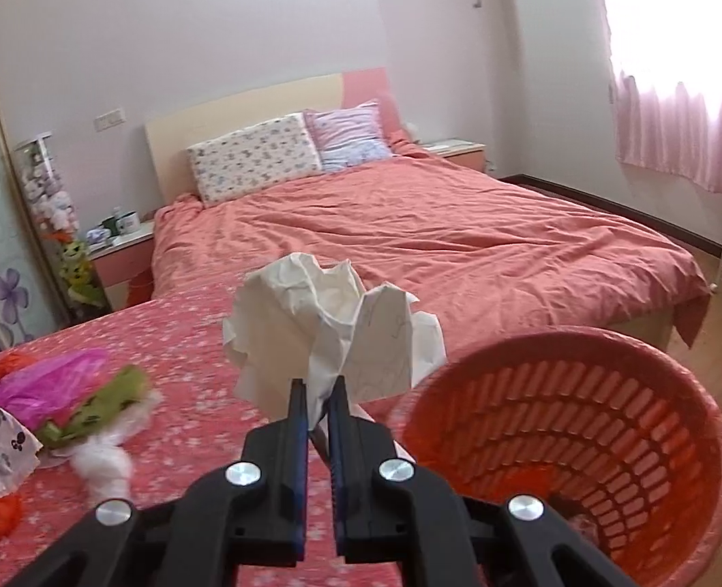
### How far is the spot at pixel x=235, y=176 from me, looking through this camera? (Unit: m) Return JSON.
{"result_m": 2.07}

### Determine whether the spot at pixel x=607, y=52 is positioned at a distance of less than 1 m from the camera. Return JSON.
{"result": false}

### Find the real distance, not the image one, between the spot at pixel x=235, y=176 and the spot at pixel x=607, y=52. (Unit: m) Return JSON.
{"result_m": 2.37}

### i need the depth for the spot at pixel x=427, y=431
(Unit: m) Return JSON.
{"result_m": 0.33}

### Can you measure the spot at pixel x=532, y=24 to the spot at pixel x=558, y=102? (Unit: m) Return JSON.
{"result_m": 0.61}

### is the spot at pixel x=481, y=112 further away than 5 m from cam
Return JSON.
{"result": false}

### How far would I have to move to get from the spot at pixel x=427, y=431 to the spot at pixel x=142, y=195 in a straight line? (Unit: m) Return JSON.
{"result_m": 2.40}

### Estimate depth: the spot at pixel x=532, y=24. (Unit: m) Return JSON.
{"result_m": 2.37}

